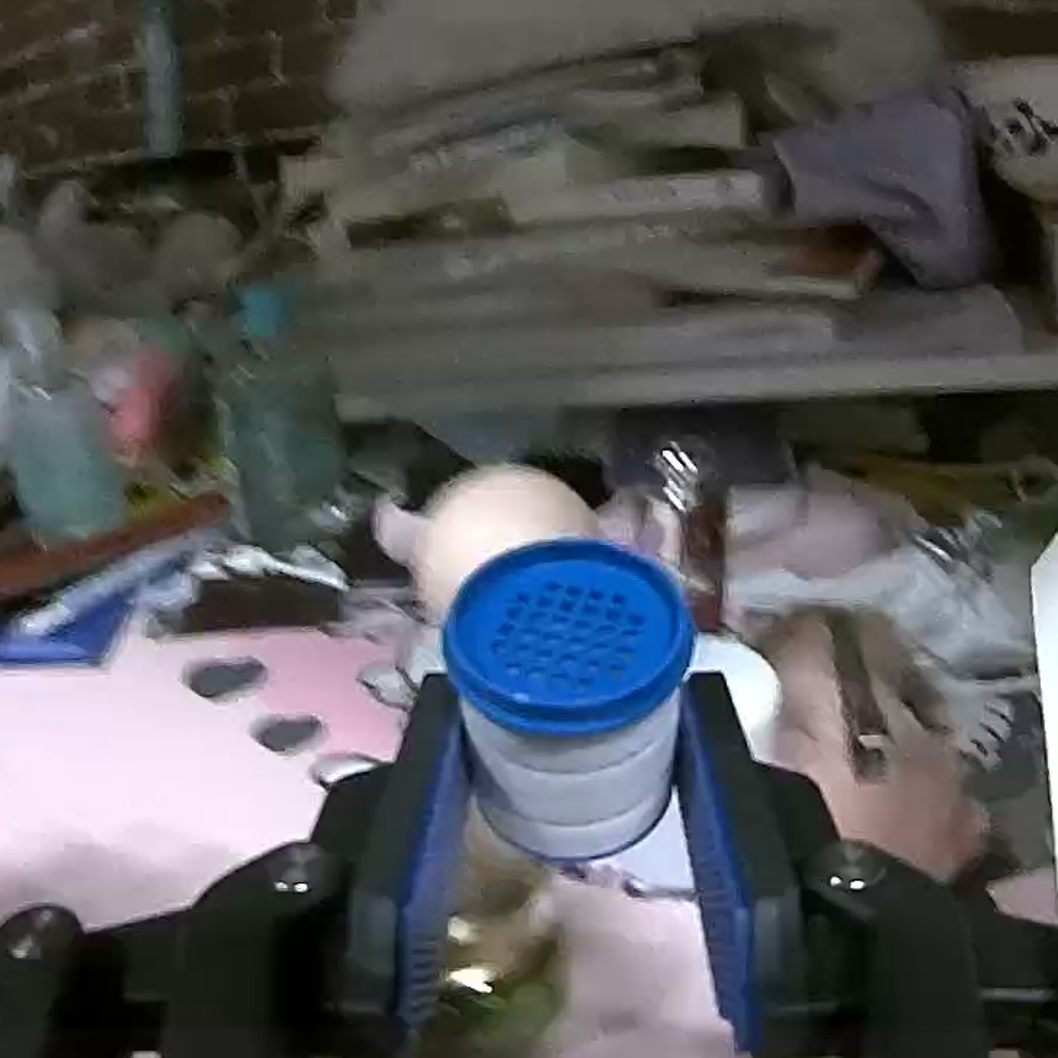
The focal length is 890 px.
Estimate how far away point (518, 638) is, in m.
0.100
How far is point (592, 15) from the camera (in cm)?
46.0
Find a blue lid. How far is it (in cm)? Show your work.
Position in the image: (571, 632)
Endpoints: (443, 637), (693, 637)
Apparent size = 693 - 443 = 250 px
Actual size ≈ 2.9 cm
Depth = focal length × actual size / apparent size = 890 × 2.9 / 250 = 10.3 cm
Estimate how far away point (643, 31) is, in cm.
45.9
